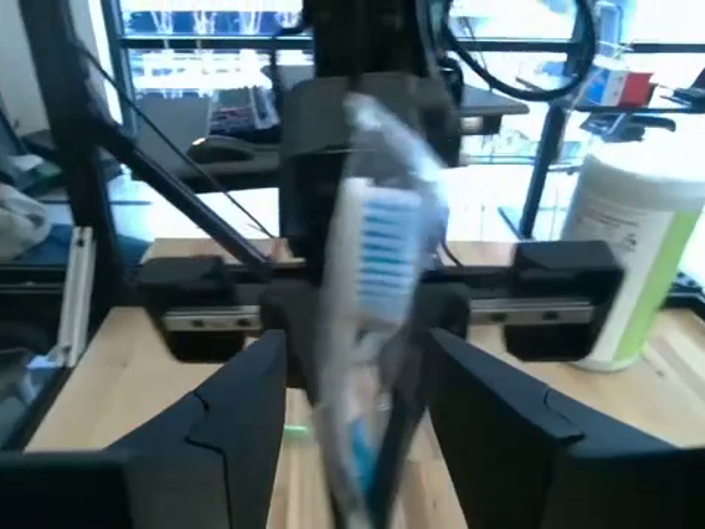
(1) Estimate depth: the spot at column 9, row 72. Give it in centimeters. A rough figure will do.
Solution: 278
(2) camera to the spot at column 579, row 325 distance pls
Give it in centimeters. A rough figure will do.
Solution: 19
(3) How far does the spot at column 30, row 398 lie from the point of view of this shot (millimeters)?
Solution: 429
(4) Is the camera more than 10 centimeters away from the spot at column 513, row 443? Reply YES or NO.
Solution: NO.
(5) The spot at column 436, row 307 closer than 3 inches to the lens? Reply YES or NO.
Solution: NO.
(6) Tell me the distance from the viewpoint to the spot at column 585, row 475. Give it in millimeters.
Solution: 55
